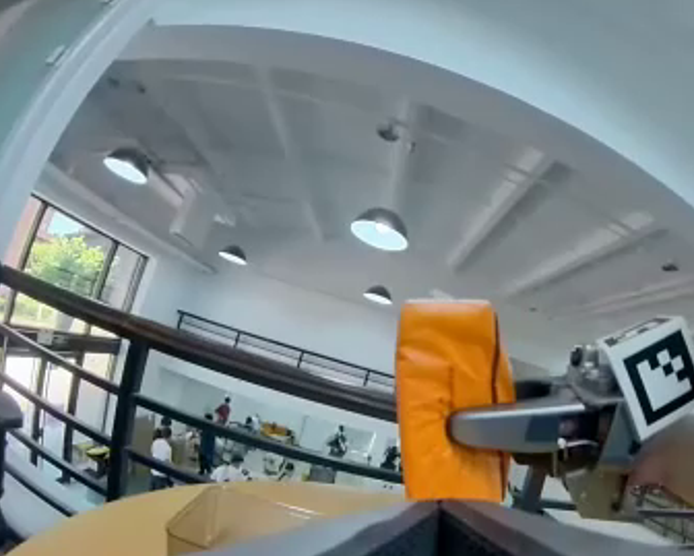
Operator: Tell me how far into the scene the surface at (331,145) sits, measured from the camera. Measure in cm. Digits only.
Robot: 324
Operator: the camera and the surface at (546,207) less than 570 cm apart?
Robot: Yes
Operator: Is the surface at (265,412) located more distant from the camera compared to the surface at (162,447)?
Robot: Yes
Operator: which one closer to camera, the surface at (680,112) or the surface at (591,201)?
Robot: surface at (680,112)
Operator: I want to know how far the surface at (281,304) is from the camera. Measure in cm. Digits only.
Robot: 559
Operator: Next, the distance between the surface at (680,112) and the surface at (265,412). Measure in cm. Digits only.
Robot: 694
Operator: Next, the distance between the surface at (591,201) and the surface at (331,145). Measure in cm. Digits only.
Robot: 255
